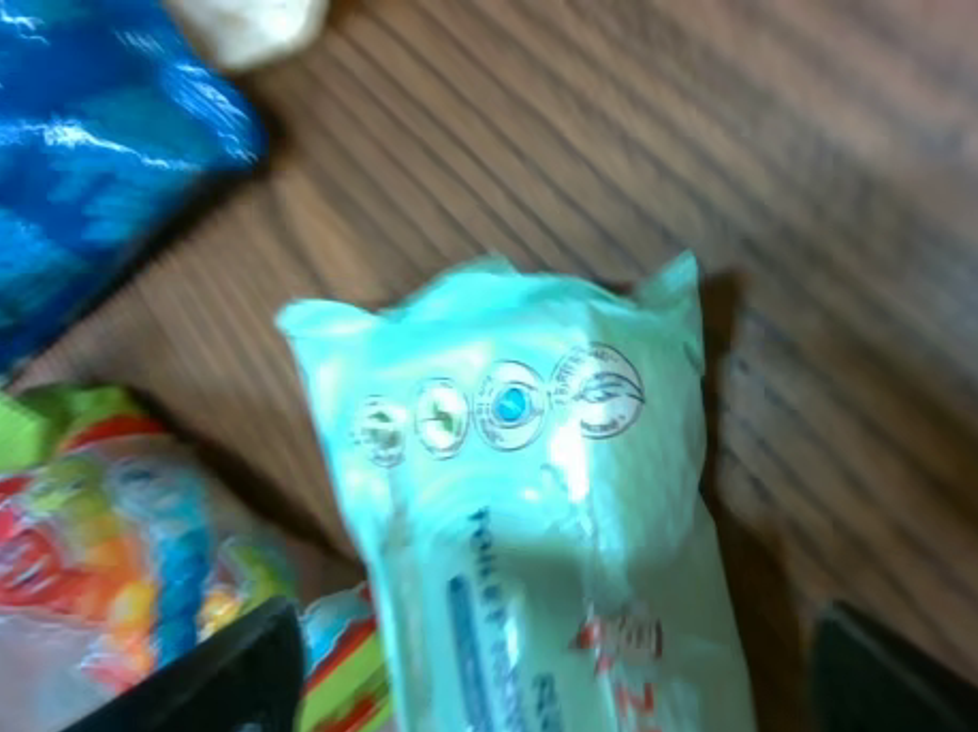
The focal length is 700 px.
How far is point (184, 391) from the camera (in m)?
0.180
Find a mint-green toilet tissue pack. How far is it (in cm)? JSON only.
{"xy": [505, 395], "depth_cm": 11.2}
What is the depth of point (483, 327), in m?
0.114
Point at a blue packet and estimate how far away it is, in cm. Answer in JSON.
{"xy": [77, 129], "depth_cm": 14.3}
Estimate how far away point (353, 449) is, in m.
0.128
